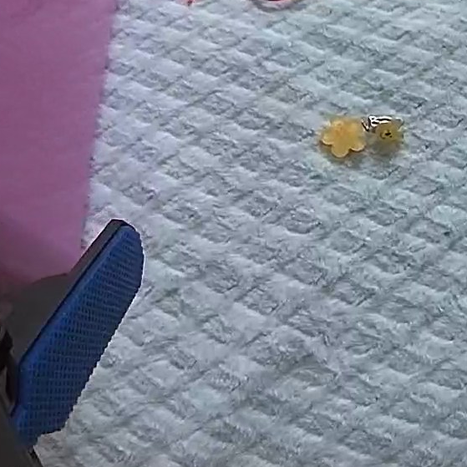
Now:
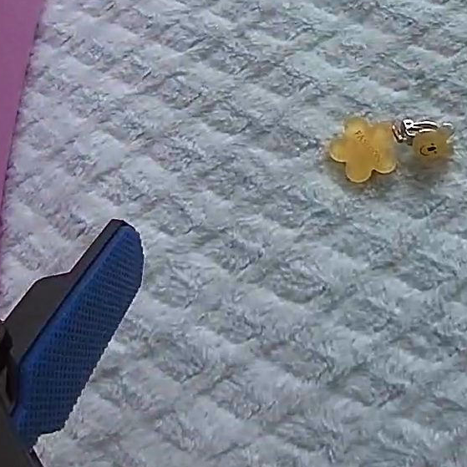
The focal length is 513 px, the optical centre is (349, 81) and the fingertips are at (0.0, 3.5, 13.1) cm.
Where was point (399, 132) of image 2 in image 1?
[366, 124]
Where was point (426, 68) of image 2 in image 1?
[385, 83]
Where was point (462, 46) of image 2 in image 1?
[410, 68]
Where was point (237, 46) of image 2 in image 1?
[257, 72]
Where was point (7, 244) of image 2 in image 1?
[89, 213]
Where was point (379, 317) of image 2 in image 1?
[356, 243]
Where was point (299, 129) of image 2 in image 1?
[300, 124]
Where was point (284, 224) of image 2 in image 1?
[292, 184]
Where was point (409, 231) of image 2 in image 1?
[374, 188]
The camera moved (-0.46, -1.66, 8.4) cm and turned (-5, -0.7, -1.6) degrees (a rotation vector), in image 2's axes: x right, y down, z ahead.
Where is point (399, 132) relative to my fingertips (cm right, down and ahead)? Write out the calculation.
Same point in image 1: (366, 124)
Lens distortion: small
With the camera's turn undone = (366, 124) rotated by (5, 0.7, 1.6) degrees = (372, 80)
Disparity in y = 80 - 132 = -52 px
Pixels from centre = 80 - 81 = -1 px
Depth = (focal length × move down - pixels from centre × move ahead) / disparity = (513 × (-1.66) - (-1) × 8.4) / (-52) = (-851.58 - (-8.4)) / (-52) = -843.18 / (-52) = 16.2 cm
Right of the camera = (x - centre x) × depth / focal length = (399 - 349) × 16.2 / 513 = 1.6 cm
Down from the camera = (y - centre y) × depth / focal length = (132 - 81) × 16.2 / 513 = 1.6 cm
Offset = (right, down, depth) - fingertips = (1.6, 1.6, 16.2) - (0.0, 3.5, 13.1) = (1.6, -1.9, 3.1) cm
Would the fingertips close on that exact spot? no
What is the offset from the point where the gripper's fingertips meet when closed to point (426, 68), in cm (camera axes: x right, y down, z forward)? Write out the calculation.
Same point in image 1: (385, 83)
Lens distortion: small
With the camera's turn undone = (385, 83) rotated by (5, 0.7, 1.6) degrees = (392, 39)
Disparity in x = 392 - 426 = -34 px
Pixels from centre = 392 - 349 = 43 px
Depth = (focal length × move right - pixels from centre × move ahead) / disparity = (513 × (-0.46) - 43 × 8.4) / (-34) = (-235.98 - 361.2) / (-34) = -597.18 / (-34) = 17.6 cm
Right of the camera = (x - centre x) × depth / focal length = (426 - 349) × 17.6 / 513 = 2.6 cm
Down from the camera = (y - centre y) × depth / focal length = (68 - 81) × 17.6 / 513 = -0.4 cm
Offset = (right, down, depth) - fingertips = (2.6, -0.4, 17.6) - (0.0, 3.5, 13.1) = (2.6, -3.9, 4.5) cm
Would the fingertips close on that exact spot? no
